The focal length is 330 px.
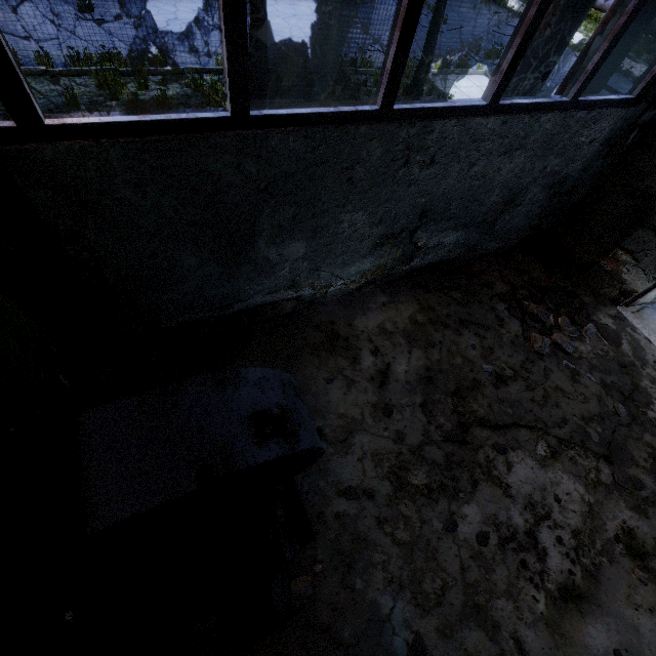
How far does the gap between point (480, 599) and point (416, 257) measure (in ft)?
14.0

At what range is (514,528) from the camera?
12.2ft

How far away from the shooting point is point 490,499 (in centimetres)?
386

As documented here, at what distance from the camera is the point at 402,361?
471 centimetres

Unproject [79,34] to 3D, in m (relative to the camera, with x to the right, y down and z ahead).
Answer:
(-6.67, -7.88, 8.80)

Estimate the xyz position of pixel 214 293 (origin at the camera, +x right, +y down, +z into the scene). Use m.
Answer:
(-1.33, -0.40, 3.85)

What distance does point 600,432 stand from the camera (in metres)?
4.59

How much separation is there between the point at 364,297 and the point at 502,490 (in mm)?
3151

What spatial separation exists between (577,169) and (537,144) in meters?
1.51

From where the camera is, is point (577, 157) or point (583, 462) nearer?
point (583, 462)

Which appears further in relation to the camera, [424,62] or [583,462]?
[424,62]

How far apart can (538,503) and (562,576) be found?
2.28 feet

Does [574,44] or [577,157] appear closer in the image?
[577,157]

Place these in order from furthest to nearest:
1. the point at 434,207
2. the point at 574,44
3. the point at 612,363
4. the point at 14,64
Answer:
1. the point at 574,44
2. the point at 612,363
3. the point at 434,207
4. the point at 14,64

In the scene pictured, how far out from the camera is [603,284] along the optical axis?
6.18m

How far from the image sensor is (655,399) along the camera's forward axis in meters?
5.07

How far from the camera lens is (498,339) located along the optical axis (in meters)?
5.21

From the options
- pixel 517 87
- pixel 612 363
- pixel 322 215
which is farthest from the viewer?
pixel 517 87

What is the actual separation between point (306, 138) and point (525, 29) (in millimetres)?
2155

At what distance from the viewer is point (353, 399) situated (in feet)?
14.0

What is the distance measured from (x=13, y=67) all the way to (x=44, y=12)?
1218 centimetres

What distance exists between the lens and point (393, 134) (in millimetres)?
3107

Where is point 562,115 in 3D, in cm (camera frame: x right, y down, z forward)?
(278, -253, 389)
